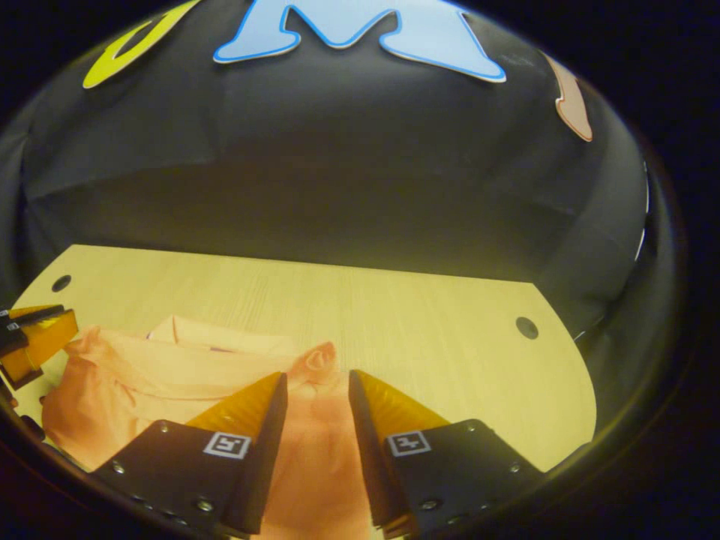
How far back from the lens is the shirt @ [159, 375]? Report lengths in meters. Number only.

0.144

Please tell me the depth of the spot at pixel [181, 301] as seen from the camera. Report lengths in meters. Number only.

0.238

What distance is the table @ [421, 322] from the camera at? Report lengths in meters. Number only.

0.297

